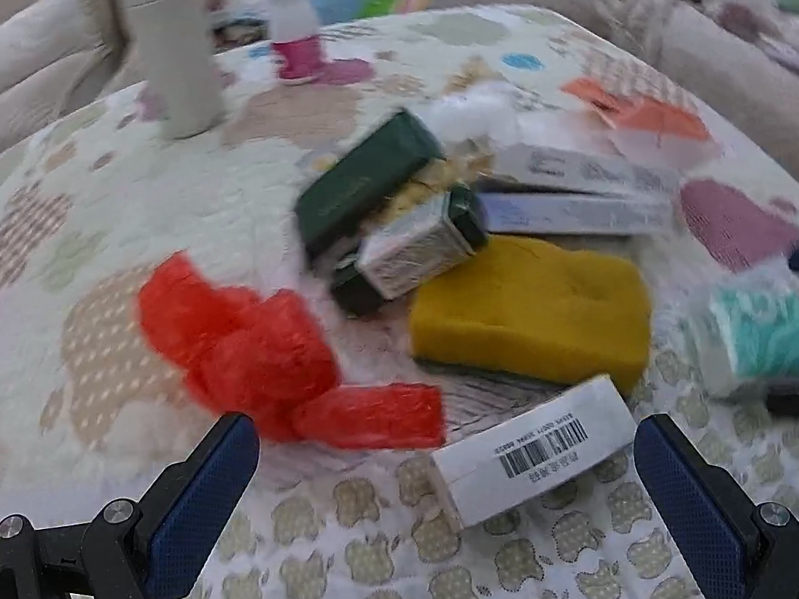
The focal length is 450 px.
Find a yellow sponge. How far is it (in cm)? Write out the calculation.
Pixel: (534, 317)
Endpoints: (415, 288), (650, 330)
Size in pixels = √((650 − 415)² + (330 − 288)²) = 239 px
Physical size ≈ 9.9 cm
Depth = focal length × physical size / size in pixels = 450 × 9.9 / 239 = 18.6 cm
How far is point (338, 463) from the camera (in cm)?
16.2
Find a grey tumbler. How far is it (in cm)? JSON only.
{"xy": [168, 38], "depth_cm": 24.3}
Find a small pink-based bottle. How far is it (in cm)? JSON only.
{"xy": [296, 30], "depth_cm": 32.3}
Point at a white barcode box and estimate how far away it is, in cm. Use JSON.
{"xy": [534, 458], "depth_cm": 13.6}
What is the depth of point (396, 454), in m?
0.166
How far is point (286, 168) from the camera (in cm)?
27.8
